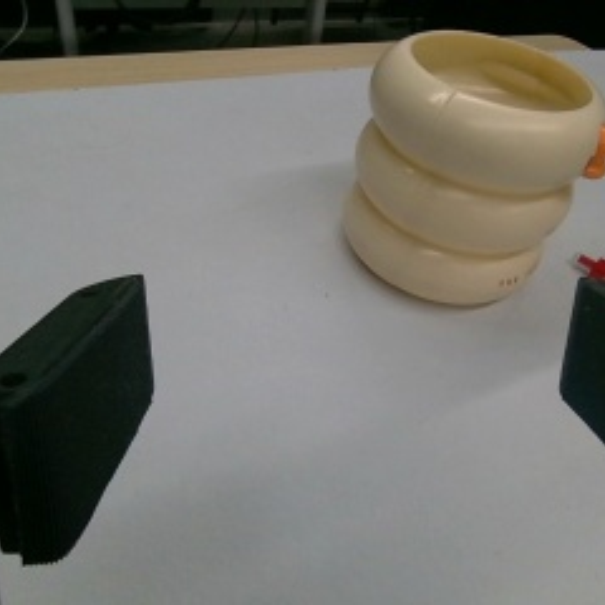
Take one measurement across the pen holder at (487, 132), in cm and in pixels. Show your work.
Physical span ~ 12.9 cm
Edge pixels: (452, 304), (508, 40)
Apparent span = sqrt((508 - 452)**2 + (304 - 40)**2) = 270 px
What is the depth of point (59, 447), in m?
0.070
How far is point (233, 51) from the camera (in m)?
0.488
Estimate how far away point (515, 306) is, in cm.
27.3
